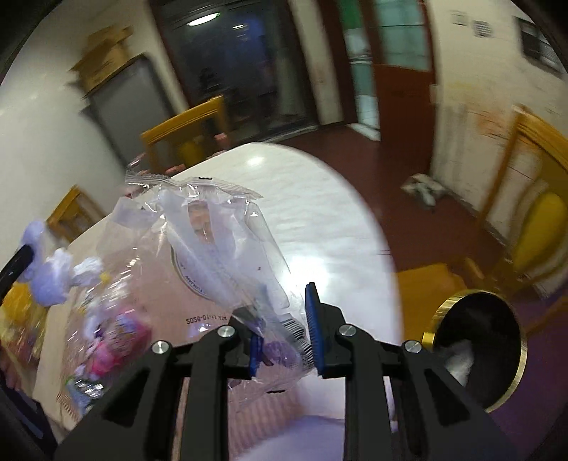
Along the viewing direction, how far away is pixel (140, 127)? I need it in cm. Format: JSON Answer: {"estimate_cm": 136.2}
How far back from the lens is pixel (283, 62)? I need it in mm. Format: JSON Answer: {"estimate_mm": 2097}
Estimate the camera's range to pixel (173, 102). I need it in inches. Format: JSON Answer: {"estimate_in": 71.3}
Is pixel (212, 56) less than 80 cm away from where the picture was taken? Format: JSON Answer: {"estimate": false}
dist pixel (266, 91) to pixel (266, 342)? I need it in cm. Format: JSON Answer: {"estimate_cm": 293.6}
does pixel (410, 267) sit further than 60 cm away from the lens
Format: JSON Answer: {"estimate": true}
